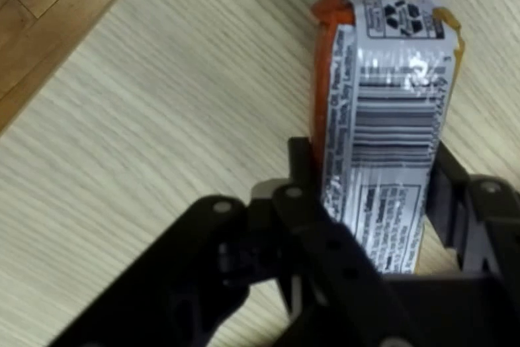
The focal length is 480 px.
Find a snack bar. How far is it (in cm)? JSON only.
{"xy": [398, 100], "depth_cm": 13.5}
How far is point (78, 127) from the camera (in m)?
0.209
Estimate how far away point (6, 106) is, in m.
0.996
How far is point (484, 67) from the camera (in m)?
0.201
